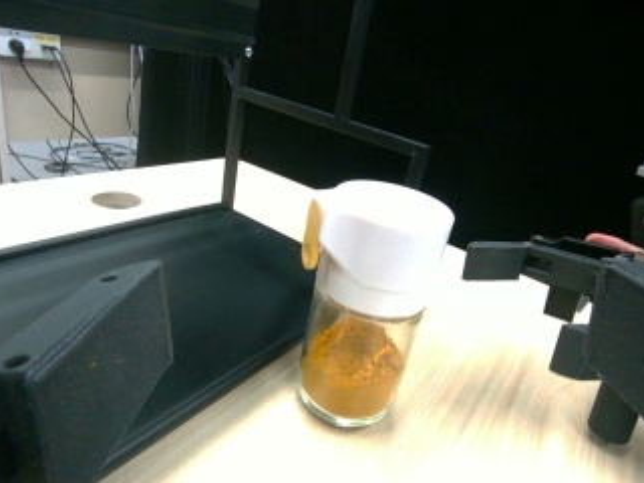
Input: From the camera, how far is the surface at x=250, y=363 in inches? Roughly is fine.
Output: 10 inches
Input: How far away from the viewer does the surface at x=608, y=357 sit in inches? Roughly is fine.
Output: 3 inches
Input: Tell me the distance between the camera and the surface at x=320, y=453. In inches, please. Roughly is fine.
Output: 9 inches
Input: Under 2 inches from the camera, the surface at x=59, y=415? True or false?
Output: false
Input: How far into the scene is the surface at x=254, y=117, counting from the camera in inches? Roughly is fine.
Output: 58 inches
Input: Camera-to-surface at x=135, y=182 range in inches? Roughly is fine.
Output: 21 inches
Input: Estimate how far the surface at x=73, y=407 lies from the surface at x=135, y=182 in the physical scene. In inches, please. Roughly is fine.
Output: 21 inches
